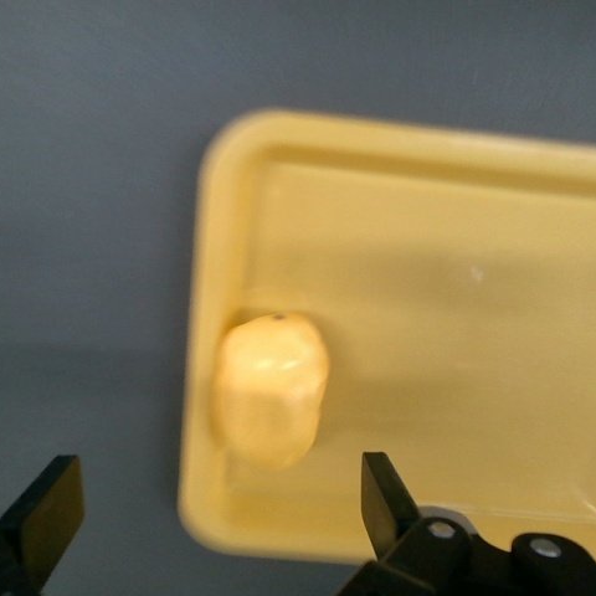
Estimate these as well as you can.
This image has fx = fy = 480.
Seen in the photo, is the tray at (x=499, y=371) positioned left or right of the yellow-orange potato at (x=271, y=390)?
right

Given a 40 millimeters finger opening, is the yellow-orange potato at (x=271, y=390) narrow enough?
No.

